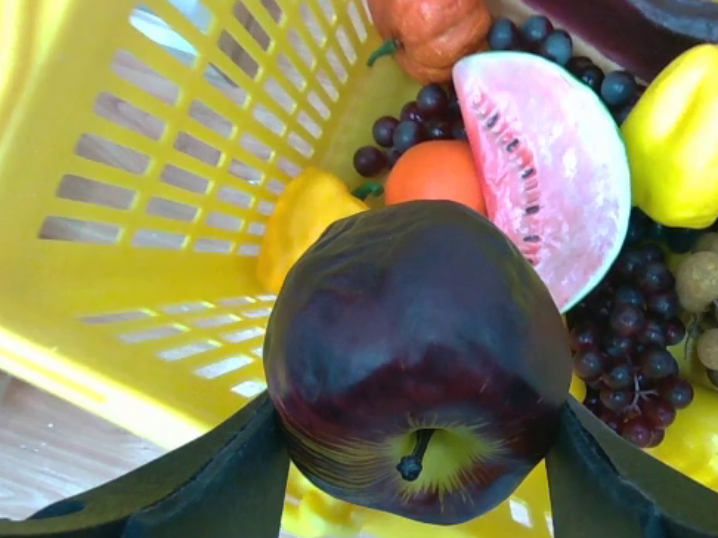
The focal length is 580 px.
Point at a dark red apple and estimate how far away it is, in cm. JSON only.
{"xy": [418, 362], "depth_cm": 10.5}
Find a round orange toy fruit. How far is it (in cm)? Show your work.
Location: (436, 170)
Opposite edges: (392, 169), (479, 178)
Size in pixels = sqrt((479 - 392)^2 + (178 - 169)^2) = 87 px
Physical size ≈ 5.4 cm
Depth = focal length * physical size / size in pixels = 580 * 5.4 / 87 = 36.0 cm
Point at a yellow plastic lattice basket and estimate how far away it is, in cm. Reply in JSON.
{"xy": [152, 108], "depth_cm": 22.3}
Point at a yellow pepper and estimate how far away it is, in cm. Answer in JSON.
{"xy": [695, 133], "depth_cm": 29.5}
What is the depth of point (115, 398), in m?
0.176
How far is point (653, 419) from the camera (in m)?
0.337
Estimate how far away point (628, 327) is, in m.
0.321
